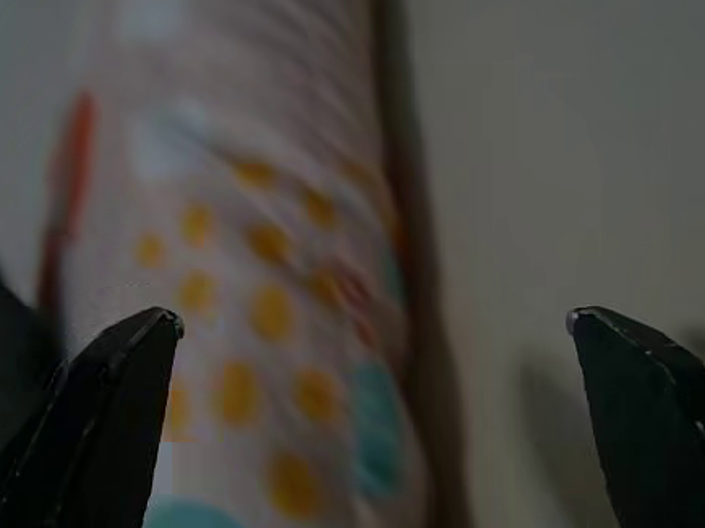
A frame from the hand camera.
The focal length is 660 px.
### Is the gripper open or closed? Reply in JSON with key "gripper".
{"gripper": "open"}

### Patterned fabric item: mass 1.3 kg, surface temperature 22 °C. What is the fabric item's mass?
The fabric item's mass is 1.3 kg.

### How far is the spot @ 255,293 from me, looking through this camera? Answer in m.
0.201 m

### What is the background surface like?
It is a plain, pale greyish surface, dimly lit.

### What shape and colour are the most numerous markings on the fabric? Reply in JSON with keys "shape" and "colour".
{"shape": "dots", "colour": "yellow"}

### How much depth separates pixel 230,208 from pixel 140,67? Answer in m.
0.042 m

